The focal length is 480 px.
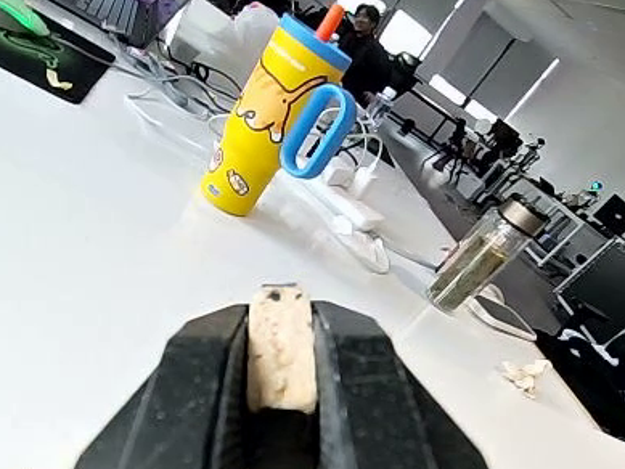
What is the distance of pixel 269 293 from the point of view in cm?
9.3

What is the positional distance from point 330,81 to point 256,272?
20.8 cm

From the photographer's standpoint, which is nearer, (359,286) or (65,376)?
(65,376)

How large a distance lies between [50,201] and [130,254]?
7.6 centimetres

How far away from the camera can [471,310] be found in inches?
31.56

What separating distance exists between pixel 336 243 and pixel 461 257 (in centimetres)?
18.4

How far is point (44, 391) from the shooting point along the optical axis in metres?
0.246

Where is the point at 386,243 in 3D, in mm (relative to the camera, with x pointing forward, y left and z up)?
(820, -122, -16)

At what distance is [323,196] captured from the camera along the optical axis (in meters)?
0.785

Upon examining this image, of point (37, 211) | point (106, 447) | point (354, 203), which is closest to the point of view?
point (106, 447)

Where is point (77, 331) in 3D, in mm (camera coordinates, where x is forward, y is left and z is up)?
(292, 148, -61)

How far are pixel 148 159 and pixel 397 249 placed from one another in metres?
0.441

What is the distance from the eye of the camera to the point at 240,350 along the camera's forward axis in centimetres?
7.8

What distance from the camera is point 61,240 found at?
35.3 cm

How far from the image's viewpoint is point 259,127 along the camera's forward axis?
0.526 metres

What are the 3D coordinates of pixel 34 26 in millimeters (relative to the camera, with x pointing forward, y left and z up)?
(624, 354, 263)

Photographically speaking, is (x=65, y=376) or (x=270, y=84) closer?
(x=65, y=376)

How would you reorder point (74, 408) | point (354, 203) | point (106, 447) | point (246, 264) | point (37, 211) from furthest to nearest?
point (354, 203)
point (246, 264)
point (37, 211)
point (74, 408)
point (106, 447)

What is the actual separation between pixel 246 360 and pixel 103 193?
0.407m

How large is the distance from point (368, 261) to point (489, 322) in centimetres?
24.1

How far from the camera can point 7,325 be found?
266 millimetres

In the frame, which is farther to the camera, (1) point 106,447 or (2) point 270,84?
(2) point 270,84

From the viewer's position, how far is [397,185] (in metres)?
1.261
